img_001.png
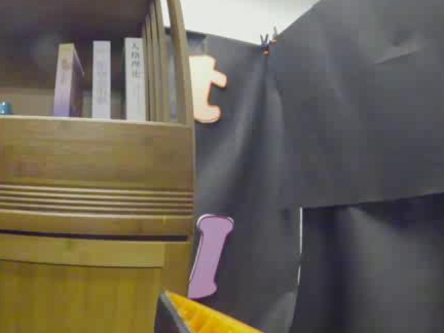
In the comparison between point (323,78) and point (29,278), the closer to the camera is point (29,278).
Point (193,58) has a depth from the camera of 46 inches.
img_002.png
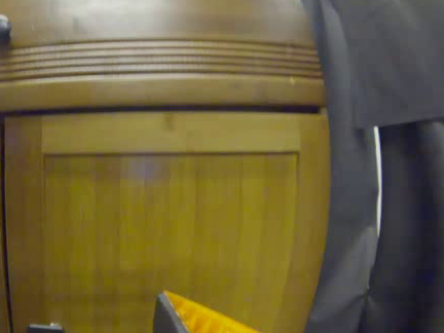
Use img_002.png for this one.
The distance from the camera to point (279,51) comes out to 11 inches.
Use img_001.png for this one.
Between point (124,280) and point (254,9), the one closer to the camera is point (124,280).
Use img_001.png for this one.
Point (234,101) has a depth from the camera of 48 inches.
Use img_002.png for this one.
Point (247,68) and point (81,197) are 7 inches apart.
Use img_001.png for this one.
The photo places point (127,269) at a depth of 14 inches.
